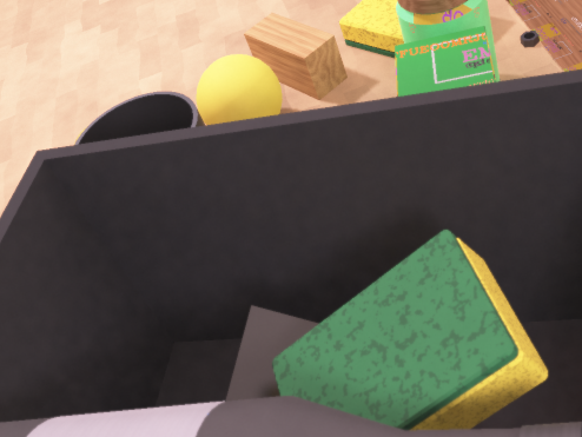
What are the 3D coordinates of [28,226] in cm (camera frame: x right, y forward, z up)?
(-13.0, 39.2, -0.4)

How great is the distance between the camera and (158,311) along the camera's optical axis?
1.633ft

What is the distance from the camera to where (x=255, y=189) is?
0.40 m

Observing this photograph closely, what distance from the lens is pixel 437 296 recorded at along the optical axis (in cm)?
29.1

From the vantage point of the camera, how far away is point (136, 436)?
26.5 cm

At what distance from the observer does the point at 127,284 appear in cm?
47.4

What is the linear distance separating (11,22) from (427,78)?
25.88 inches

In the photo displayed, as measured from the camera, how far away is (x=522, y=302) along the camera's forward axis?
43.6 cm

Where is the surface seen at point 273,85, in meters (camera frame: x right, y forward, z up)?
(-0.013, 0.620, 0.105)

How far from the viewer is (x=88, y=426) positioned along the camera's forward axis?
281mm

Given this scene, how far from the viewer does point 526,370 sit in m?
0.27

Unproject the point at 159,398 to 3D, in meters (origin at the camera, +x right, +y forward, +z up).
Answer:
(-0.082, 0.494, -0.112)

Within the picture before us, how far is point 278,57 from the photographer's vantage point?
26.25 inches
